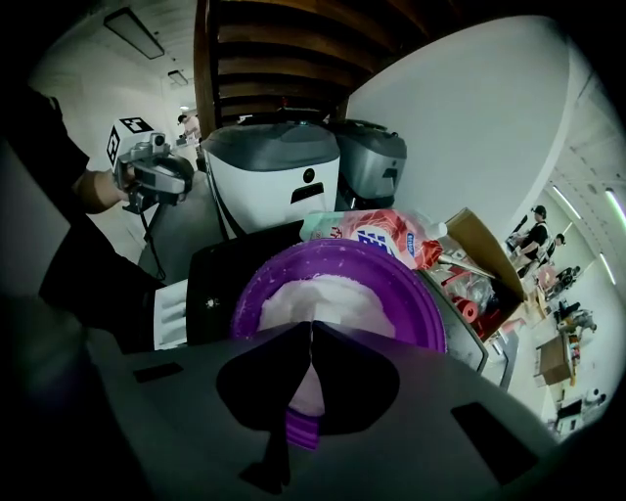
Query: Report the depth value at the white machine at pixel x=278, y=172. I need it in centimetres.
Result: Around 42.5 centimetres
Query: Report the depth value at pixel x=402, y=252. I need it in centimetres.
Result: Around 22.8 centimetres
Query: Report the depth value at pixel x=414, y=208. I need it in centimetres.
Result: Around 106.8 centimetres
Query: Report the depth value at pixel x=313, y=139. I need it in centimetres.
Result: Around 42.8 centimetres
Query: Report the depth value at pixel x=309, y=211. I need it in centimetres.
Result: Around 61.6 centimetres
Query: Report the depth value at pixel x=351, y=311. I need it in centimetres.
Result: Around 16.4 centimetres
